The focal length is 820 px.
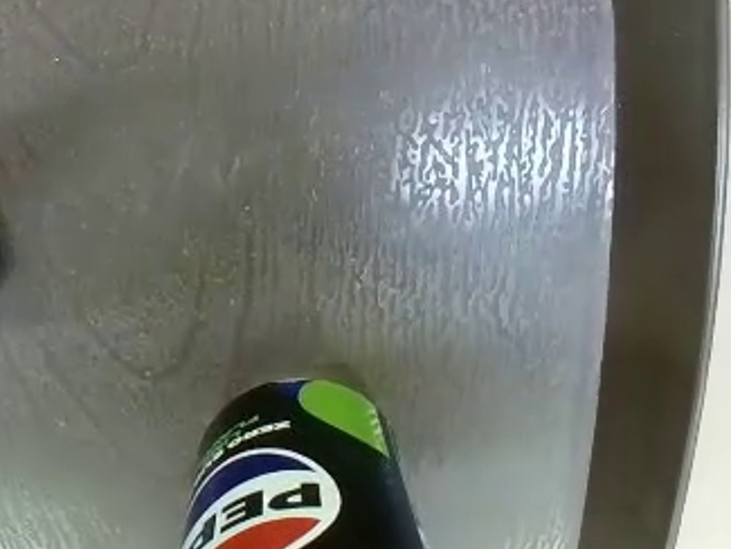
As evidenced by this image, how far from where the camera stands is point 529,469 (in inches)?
8.51

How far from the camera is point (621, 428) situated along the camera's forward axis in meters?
0.211

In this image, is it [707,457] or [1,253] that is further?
[707,457]

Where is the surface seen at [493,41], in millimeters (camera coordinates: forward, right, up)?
(186, 31, 55)

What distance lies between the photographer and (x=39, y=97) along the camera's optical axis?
180 millimetres

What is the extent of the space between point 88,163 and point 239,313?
2.04 inches

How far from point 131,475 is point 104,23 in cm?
11.7

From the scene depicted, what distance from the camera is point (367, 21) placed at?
182 millimetres

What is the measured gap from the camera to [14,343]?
195 millimetres

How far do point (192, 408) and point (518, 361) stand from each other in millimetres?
85

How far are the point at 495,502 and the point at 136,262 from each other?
0.381 ft

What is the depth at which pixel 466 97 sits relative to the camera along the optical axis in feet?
0.620

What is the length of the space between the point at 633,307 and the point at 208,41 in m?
0.123

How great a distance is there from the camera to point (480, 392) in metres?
0.209

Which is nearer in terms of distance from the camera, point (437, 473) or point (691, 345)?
point (691, 345)

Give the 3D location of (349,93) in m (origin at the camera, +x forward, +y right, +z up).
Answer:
(0.186, -0.003, 0.042)

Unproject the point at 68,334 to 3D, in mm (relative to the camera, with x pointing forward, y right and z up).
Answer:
(196, -74, -14)

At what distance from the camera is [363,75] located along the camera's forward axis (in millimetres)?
186

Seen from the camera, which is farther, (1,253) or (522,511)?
(522,511)

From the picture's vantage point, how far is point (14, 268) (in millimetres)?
190

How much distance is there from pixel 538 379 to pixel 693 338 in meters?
0.043
